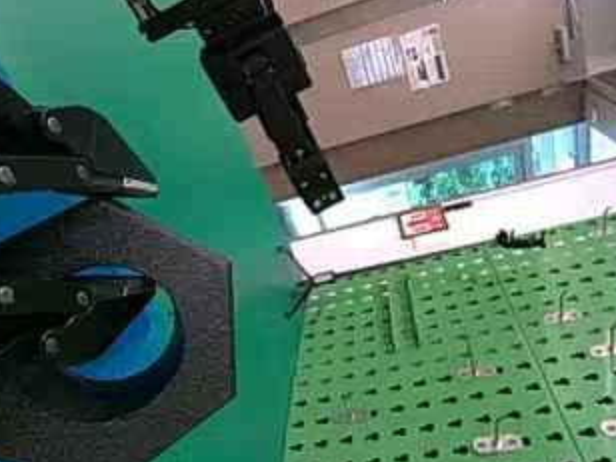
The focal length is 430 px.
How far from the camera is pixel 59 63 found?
519 mm

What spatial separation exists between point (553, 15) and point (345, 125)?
3.875 feet

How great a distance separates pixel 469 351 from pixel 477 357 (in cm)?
2.2

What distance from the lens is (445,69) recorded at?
7.439ft

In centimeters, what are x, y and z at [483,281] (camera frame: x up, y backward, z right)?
(-12.1, -102.3, 42.4)

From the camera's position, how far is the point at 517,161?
10.174ft

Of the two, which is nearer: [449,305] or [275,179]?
[449,305]

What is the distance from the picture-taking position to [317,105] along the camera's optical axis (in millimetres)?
2414

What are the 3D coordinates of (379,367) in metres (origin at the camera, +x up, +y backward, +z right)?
(-0.290, -0.910, 0.152)

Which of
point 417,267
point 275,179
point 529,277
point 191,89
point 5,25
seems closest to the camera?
point 5,25

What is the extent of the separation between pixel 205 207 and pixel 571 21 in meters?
2.246

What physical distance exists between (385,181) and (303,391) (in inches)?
84.95

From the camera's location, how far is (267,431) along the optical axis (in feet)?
2.529

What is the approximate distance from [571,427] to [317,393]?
472 millimetres

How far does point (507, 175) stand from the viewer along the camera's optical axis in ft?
10.429

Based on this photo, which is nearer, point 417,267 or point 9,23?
point 9,23

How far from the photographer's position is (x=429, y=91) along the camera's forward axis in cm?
233.2

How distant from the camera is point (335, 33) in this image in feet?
7.337

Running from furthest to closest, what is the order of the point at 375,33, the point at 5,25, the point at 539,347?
the point at 375,33 > the point at 539,347 > the point at 5,25

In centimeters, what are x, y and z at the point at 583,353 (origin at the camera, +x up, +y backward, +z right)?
(-22.7, -77.0, 51.2)

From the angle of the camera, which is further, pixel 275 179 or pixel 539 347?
pixel 275 179

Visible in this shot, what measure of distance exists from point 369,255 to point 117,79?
0.937m

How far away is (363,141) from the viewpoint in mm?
2523
